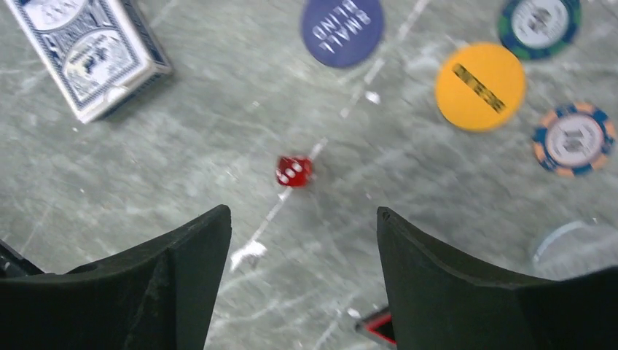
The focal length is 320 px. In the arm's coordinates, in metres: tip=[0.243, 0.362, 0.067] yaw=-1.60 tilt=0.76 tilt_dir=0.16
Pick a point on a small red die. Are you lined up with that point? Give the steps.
Small red die: pixel (292, 171)
Going straight down, the gripper lands at: (321, 191)
Offset right in the image ~ -0.014 m
Offset up in the image ~ 0.015 m
Image right, in the arm's axes = (cos(yaw), sin(yaw)) = (cos(-1.60), sin(-1.60)) = (-0.029, -1.000)
Image up, in the arm's axes = (-sin(yaw), cos(yaw)) = (1.000, -0.029)
Move = offset right * image right + offset up * image up = -0.014 * (-0.029, -1.000) + 0.015 * (1.000, -0.029) = (0.015, 0.014) m
Target = tip + move = (0.243, 0.362) + (0.015, 0.014) = (0.258, 0.376) m
Distance to move = sqrt(0.015**2 + 0.014**2) = 0.021 m
Lined up (within 0.02 m)? 0.021 >= 0.02, so no
